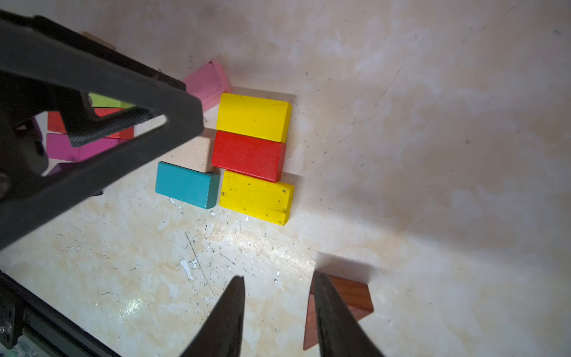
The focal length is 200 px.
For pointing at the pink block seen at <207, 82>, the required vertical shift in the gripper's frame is up.
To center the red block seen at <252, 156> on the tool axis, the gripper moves 2.3 cm to the left and 2.3 cm up.
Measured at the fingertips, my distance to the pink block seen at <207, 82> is 16.3 cm.
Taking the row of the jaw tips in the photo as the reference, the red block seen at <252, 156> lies above it.
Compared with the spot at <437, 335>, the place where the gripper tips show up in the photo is higher.
